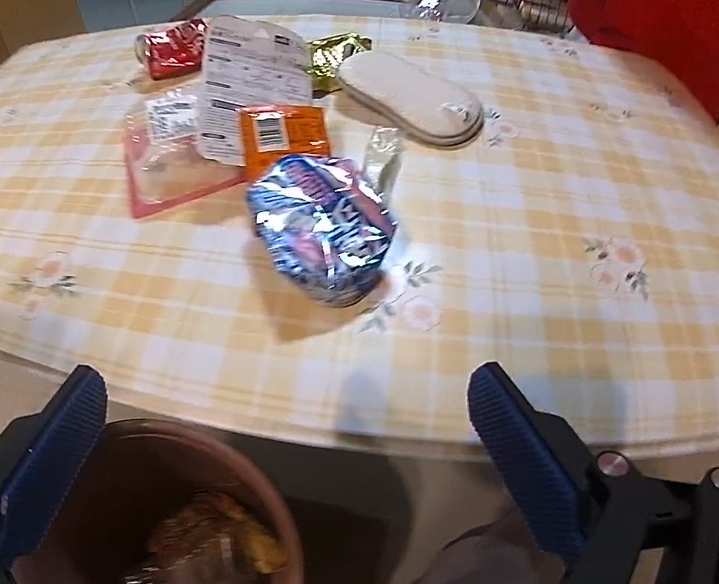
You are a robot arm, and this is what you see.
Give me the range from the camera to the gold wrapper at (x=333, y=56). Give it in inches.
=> The camera is 18.6 inches from the gold wrapper at (x=333, y=56).
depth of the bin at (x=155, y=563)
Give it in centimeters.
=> 40.6 centimeters.
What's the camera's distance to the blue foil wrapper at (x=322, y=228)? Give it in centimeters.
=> The depth is 30.5 centimeters.
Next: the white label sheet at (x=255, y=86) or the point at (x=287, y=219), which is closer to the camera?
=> The point at (x=287, y=219) is nearer.
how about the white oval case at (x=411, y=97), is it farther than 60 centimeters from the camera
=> no
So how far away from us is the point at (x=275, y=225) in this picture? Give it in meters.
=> Maybe 0.302 meters.
